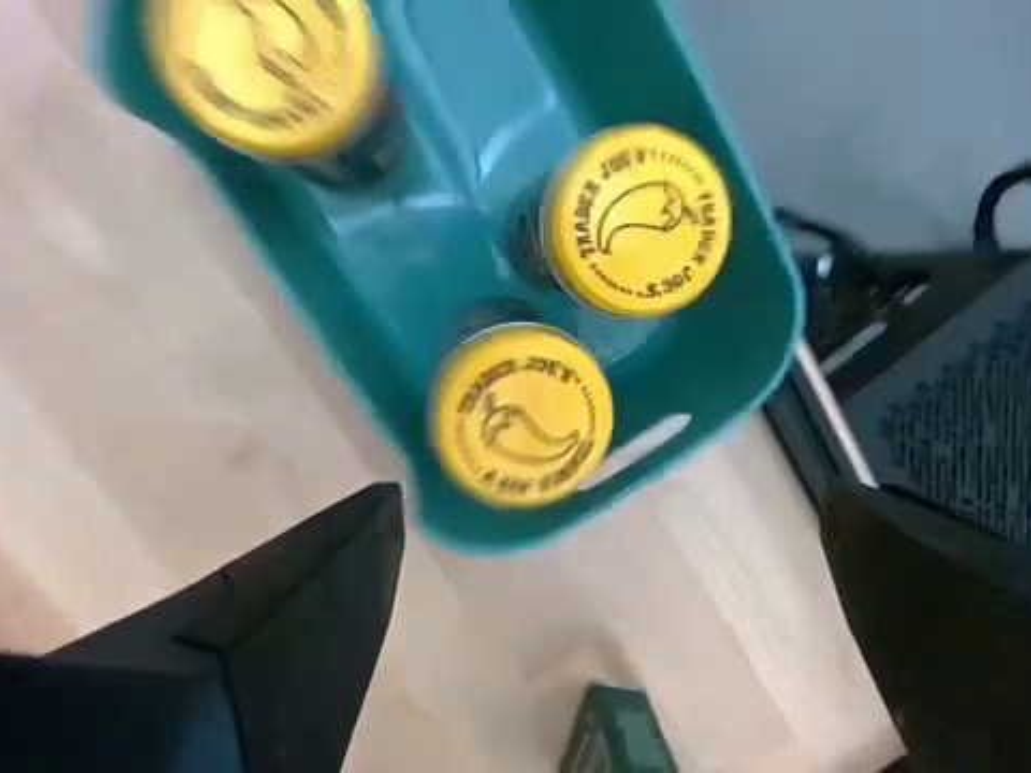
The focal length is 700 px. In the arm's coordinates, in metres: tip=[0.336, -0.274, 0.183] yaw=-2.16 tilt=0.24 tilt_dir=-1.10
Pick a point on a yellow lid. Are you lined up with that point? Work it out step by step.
Yellow lid: at (523, 411)
Where the gripper would land: (555, 418)
Offset right in the image: about -0.008 m
Offset up in the image: about 0.002 m
Image right, in the arm's axes = (cos(yaw), sin(yaw)) = (cos(-2.16), sin(-2.16)) = (-0.556, -0.831)
Image up, in the arm's axes = (-sin(yaw), cos(yaw)) = (0.831, -0.556)
Move = offset right * image right + offset up * image up = -0.008 * (-0.556, -0.831) + 0.002 * (0.831, -0.556) = (0.006, 0.006) m
Target = tip + move = (0.336, -0.274) + (0.006, 0.006) = (0.342, -0.268) m
Length of the move = sqrt(0.006^2 + 0.006^2) = 0.008 m
Lined up (within 0.02 m)? 0.008 < 0.02, so yes
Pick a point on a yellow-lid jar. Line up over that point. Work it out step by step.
Yellow-lid jar: at (626, 232)
Where the gripper would land: (555, 418)
Offset right in the image: about 0.018 m
Offset up in the image: about 0.047 m
Image right, in the arm's axes = (cos(yaw), sin(yaw)) = (cos(-2.16), sin(-2.16)) = (-0.556, -0.831)
Image up, in the arm's axes = (-sin(yaw), cos(yaw)) = (0.831, -0.556)
Move = offset right * image right + offset up * image up = 0.018 * (-0.556, -0.831) + 0.047 * (0.831, -0.556) = (0.029, -0.041) m
Target = tip + move = (0.336, -0.274) + (0.029, -0.041) = (0.365, -0.315) m
Length of the move = sqrt(0.029^2 + (-0.041)^2) = 0.050 m
Lined up before moving (within 0.02 m)? 0.050 >= 0.02, so no
